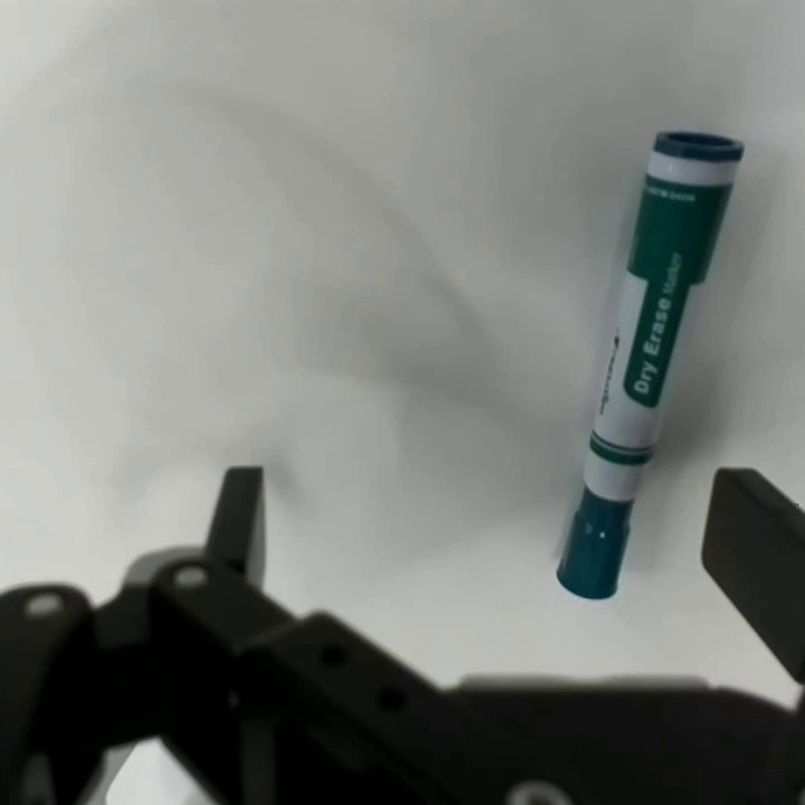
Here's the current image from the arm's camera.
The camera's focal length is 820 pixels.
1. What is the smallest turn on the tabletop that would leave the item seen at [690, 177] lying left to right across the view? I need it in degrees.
Roughly 84 deg.
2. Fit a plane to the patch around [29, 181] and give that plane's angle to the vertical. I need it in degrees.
Roughly 90 deg.
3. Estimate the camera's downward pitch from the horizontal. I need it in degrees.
Roughly 62 deg.
